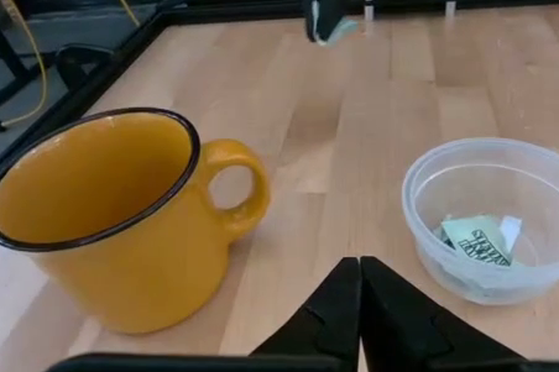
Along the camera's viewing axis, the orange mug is 26 cm out.
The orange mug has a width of 13 cm.
